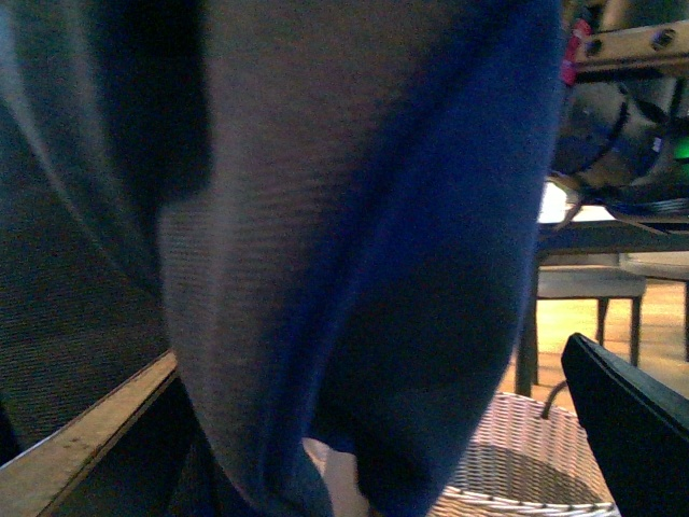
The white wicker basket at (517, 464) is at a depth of 65.4 cm.
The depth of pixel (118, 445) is 6.4 cm.
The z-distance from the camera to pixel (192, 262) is 6.4 cm.
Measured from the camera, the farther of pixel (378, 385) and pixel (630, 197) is pixel (630, 197).
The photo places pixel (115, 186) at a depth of 6.5 cm.
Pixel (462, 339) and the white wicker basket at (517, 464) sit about 68.6 cm from each other.
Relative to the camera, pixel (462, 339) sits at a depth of 8.3 cm.
